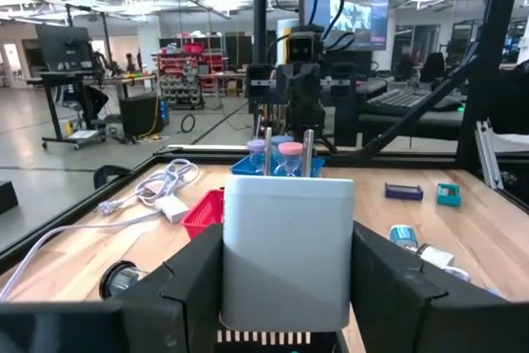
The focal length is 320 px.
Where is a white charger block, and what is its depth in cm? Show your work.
Location: (288, 214)
Edges: (284, 330), (290, 177)
Span in the image = √((290 - 284)² + (330 - 177)²) = 153 px
Actual span ≈ 4.4 cm
Depth = focal length × actual span / span in the image = 320 × 4.4 / 153 = 9.2 cm
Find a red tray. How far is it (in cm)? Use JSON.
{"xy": [206, 214], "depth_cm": 45.4}
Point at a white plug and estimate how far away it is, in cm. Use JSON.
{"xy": [168, 204], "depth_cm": 53.6}
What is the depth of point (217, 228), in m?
0.097
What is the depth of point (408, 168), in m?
0.714
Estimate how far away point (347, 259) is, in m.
0.091
